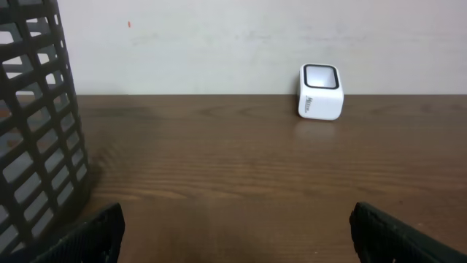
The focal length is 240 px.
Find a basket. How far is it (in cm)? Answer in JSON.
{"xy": [36, 131], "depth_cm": 20.3}
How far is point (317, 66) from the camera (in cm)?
54.2
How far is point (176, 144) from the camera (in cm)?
42.8
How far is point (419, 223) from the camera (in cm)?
29.1
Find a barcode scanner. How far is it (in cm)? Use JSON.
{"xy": [320, 92], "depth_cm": 48.8}
